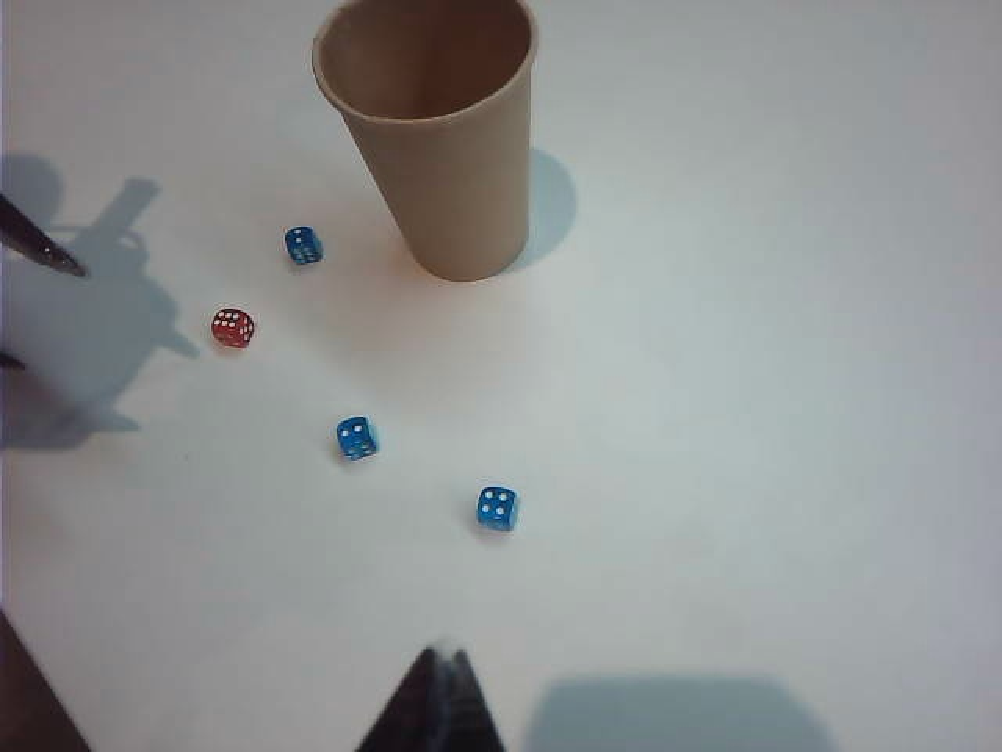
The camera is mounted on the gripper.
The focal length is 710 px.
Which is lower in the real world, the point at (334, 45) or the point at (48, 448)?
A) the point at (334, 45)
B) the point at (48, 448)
B)
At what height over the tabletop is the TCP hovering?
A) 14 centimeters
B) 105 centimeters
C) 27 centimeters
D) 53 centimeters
A)
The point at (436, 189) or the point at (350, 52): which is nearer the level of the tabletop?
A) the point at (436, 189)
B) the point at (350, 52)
A)
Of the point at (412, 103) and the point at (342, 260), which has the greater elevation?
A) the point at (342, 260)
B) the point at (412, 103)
B)
